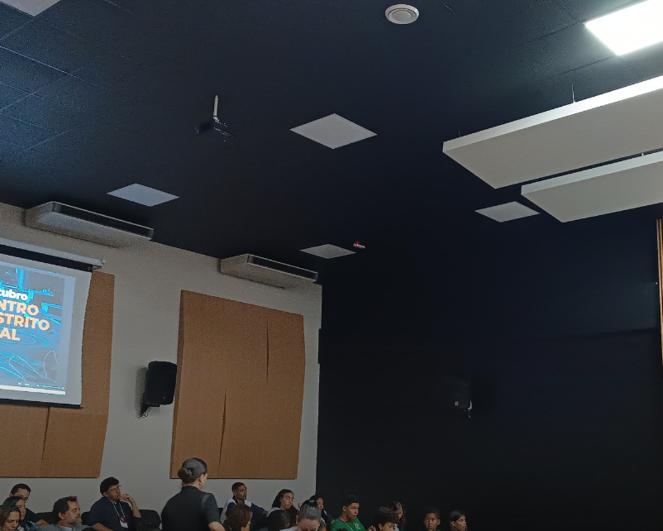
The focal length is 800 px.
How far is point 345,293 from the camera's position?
10.9 meters

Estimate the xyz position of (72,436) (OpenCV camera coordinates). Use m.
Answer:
(-2.60, 1.73, 8.28)

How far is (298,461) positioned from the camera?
10364 millimetres

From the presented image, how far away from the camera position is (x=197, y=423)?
9270 mm

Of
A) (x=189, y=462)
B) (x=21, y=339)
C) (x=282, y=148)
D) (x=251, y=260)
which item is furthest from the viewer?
(x=251, y=260)

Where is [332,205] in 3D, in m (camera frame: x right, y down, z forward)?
(0.02, -0.58, 7.91)

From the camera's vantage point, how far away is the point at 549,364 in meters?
8.98

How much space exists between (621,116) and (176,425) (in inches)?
241

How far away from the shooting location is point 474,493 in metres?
9.25

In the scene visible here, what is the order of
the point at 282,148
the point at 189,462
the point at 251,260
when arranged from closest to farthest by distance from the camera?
the point at 189,462 < the point at 282,148 < the point at 251,260

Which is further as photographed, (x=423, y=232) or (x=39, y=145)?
(x=423, y=232)

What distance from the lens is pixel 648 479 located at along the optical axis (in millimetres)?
7818

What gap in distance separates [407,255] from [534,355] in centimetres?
190

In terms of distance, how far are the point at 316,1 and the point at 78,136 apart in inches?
111

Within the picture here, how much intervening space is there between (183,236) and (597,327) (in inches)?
185

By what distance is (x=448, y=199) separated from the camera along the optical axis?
299 inches

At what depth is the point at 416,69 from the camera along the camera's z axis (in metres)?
5.35

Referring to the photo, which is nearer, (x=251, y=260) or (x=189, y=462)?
(x=189, y=462)

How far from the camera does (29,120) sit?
6.45m

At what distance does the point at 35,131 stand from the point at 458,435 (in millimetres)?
5800

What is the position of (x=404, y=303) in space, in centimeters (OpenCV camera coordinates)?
(98, 51, 1054)

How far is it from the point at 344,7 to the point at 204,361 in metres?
5.68

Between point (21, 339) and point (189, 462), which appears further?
point (21, 339)
